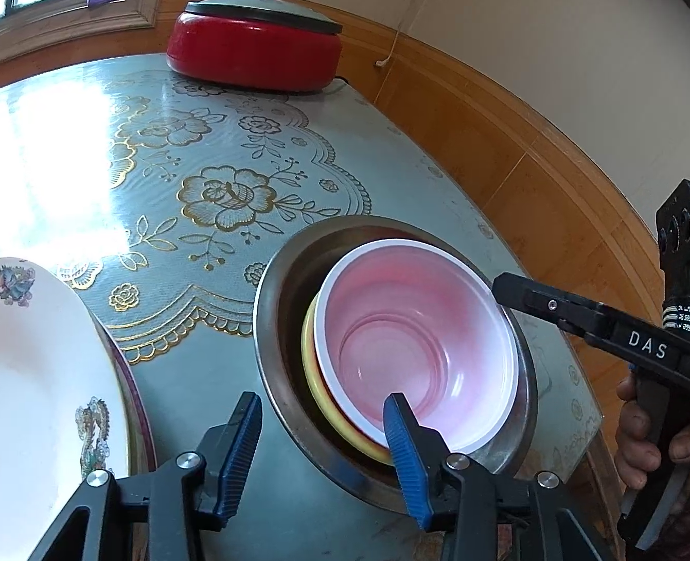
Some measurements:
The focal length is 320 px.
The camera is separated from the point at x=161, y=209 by 9 inches.
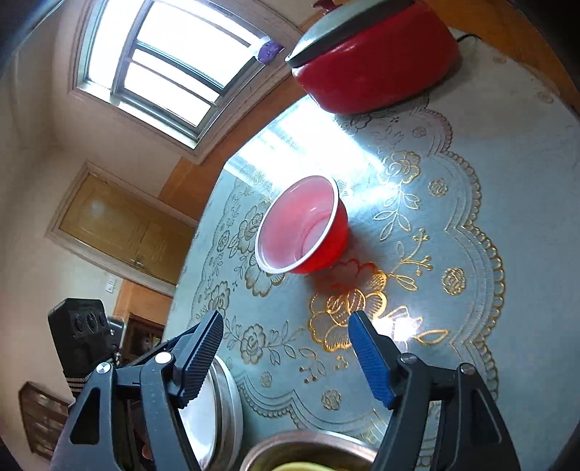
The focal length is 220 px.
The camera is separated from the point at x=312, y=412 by 7 inches.
